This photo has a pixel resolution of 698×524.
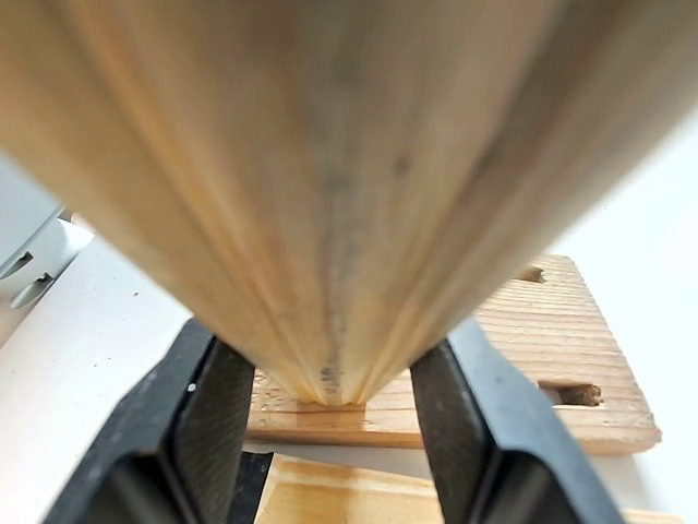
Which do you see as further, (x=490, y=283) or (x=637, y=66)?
(x=490, y=283)

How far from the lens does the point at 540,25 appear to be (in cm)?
2.9

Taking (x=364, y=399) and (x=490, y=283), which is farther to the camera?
(x=364, y=399)

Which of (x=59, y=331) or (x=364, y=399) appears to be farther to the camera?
(x=59, y=331)

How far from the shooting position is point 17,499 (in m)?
0.131

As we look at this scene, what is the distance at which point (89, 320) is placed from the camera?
19.2 cm

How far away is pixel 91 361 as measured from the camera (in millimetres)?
177

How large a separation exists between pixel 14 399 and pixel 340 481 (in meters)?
0.167

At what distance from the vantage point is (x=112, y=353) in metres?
0.181

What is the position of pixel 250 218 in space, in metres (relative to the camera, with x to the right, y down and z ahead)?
(-0.011, -0.008, 0.041)

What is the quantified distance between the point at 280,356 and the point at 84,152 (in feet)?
0.158

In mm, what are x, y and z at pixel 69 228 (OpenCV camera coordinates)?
(-181, -35, 219)

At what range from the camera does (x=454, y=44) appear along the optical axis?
29 millimetres

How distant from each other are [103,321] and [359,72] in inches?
8.59

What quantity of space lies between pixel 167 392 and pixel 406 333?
0.045 m

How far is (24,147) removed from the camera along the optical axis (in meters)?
0.034

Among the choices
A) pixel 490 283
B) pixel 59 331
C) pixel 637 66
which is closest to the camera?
pixel 637 66

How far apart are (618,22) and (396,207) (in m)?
0.026

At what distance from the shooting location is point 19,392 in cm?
16.4

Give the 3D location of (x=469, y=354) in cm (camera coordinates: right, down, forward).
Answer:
(2.5, 1.5, 6.5)

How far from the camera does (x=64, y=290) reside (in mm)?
201

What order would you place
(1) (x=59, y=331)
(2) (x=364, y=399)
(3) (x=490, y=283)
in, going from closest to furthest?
(3) (x=490, y=283) < (2) (x=364, y=399) < (1) (x=59, y=331)
